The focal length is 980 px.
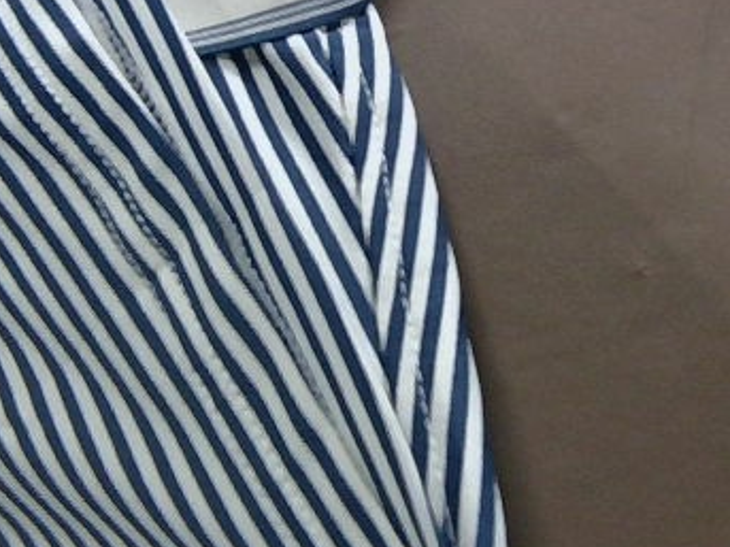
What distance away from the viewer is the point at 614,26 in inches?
7.90

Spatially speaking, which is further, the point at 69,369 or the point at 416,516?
the point at 69,369

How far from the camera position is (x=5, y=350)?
0.721 feet

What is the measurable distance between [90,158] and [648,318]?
12.2 centimetres

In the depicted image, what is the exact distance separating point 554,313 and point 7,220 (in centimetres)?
11.9

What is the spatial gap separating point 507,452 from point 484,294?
32mm

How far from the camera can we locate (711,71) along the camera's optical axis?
0.20 meters

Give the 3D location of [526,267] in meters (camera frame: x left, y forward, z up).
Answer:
(-0.034, 0.205, 0.001)

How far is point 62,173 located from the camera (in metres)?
0.21

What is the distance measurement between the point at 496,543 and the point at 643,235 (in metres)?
0.07

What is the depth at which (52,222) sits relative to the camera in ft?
0.70

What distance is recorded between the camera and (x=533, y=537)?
20.6 cm

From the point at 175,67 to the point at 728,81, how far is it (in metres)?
0.11

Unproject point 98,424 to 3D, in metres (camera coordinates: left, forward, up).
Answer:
(0.056, 0.213, -0.032)

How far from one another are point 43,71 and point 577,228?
0.12 meters

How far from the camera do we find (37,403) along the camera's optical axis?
0.709 ft

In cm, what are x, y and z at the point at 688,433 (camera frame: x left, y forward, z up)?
(-6.5, 20.0, -3.2)

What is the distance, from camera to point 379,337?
195mm

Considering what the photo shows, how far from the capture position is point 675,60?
198mm
